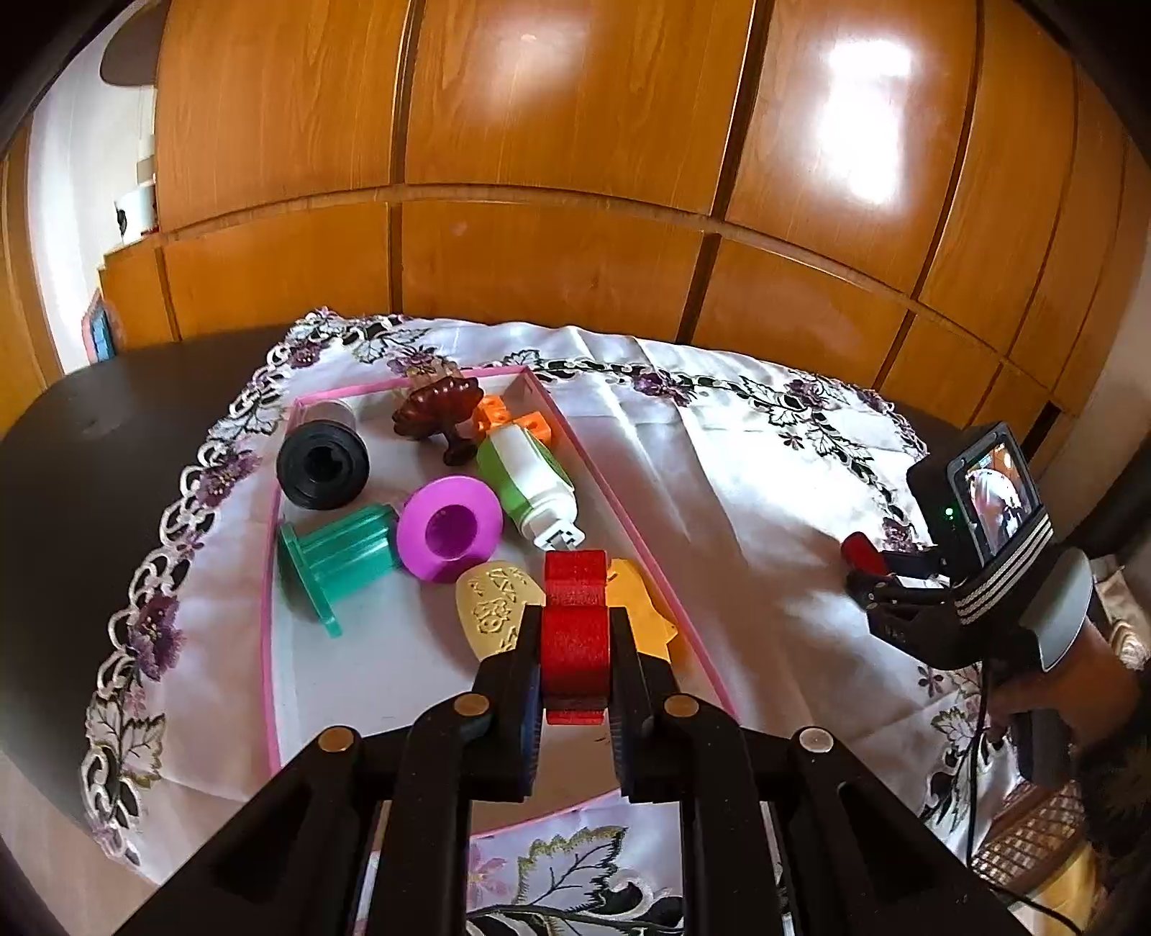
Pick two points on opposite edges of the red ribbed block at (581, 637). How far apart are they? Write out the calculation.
Physical span ≈ 1.5 cm
Opposite edges: (541, 637), (609, 637)
Span in pixels = 609 - 541 = 68 px
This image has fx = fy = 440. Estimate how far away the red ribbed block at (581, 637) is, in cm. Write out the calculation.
Distance = focal length · physical span / span in pixels = 440 · 1.5 / 68 = 9.7 cm
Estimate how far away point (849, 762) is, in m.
0.05
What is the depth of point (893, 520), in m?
0.35
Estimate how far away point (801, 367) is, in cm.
60.5
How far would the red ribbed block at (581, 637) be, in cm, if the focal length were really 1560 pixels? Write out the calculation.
Distance = focal length · physical span / span in pixels = 1560 · 1.5 / 68 = 34.4 cm
